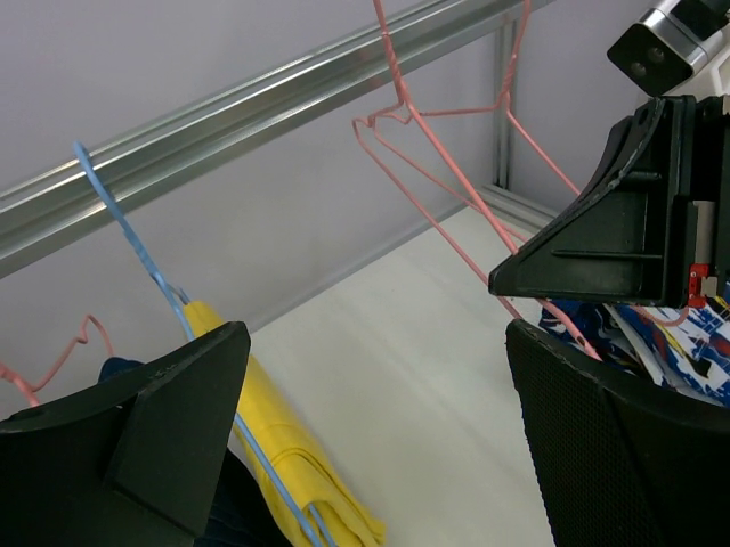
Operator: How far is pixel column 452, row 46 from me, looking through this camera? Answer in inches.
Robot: That's 12.3 inches.
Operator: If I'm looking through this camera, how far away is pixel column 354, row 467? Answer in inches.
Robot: Roughly 23.6 inches from the viewpoint.
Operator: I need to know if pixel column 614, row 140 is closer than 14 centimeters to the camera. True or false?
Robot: False.
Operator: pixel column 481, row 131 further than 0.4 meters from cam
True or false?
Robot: True.
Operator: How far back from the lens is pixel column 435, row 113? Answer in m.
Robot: Close to 0.810 meters.
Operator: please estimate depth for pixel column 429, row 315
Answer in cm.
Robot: Roughly 76.0 centimeters.
